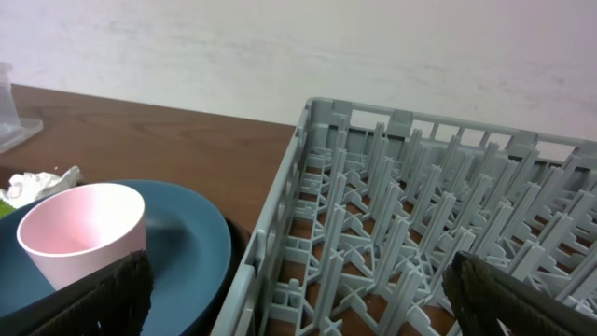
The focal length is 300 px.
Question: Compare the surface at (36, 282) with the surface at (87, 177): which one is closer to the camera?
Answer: The surface at (36, 282)

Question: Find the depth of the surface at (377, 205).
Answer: ~36.7 cm

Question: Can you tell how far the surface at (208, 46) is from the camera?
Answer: ~56.5 cm

